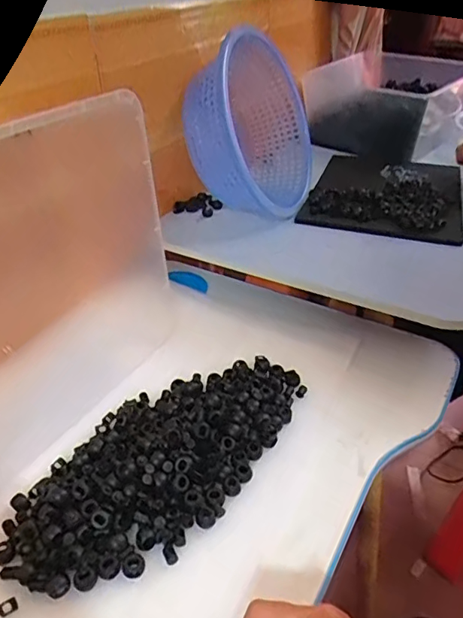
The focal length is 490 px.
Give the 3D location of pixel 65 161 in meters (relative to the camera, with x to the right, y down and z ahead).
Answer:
(-0.182, -0.162, 0.538)

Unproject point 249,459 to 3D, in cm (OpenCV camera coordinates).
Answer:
(1.8, 14.5, 47.2)

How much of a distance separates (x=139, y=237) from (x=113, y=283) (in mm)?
79

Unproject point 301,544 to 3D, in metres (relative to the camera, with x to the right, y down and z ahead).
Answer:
(0.059, 0.200, 0.416)

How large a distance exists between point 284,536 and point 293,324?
0.989ft

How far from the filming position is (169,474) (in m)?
0.435

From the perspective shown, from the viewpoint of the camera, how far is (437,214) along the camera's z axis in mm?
776

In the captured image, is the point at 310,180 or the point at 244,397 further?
the point at 310,180

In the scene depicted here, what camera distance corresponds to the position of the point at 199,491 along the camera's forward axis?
437 millimetres

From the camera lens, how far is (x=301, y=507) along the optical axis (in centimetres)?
44.2

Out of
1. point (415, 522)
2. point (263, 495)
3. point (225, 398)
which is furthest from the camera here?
point (415, 522)

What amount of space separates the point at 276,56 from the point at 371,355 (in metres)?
0.535

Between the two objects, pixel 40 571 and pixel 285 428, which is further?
pixel 285 428

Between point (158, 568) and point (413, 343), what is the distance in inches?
16.08

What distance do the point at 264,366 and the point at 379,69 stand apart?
1044mm

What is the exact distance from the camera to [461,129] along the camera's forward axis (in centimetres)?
105.1

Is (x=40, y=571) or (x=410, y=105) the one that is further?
(x=410, y=105)

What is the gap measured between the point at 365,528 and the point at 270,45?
0.811 metres

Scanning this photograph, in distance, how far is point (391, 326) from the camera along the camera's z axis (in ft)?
2.205

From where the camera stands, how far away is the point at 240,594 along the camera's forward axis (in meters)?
0.386

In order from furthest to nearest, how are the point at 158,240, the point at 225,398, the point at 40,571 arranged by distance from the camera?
the point at 158,240, the point at 225,398, the point at 40,571

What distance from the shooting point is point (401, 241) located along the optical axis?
0.749 meters

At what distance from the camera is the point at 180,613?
14.67 inches
